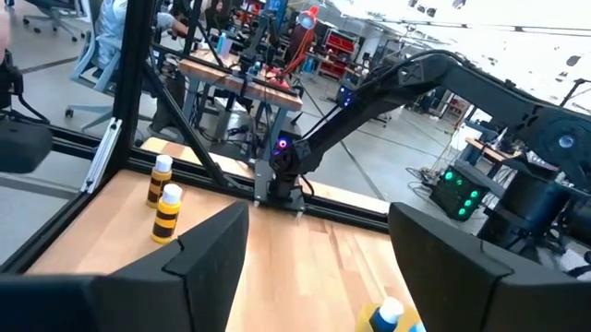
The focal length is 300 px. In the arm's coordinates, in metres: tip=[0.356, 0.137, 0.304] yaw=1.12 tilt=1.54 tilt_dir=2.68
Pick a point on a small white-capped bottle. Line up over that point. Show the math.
Small white-capped bottle: pixel (388, 316)
Spot straight below the gripper: below the image
Offset right in the image ≈ 0.203 m
Offset up in the image ≈ 0.205 m
Image right, in the arm's axes = (cos(yaw), sin(yaw)) = (cos(1.12), sin(1.12)) = (0.436, 0.900)
Image up, in the arm's axes = (-sin(yaw), cos(yaw)) = (-0.900, 0.436)
Move = offset right × image right + offset up × image up = 0.203 × (0.436, 0.900) + 0.205 × (-0.900, 0.436) = (-0.096, 0.272) m
Goal = tip + move = (0.356, 0.137) + (-0.096, 0.272) = (0.260, 0.409) m
Distance to move = √((-0.096)² + 0.272²) = 0.288 m
Lined up already (within 0.02 m)? 0.288 ≥ 0.02, so no
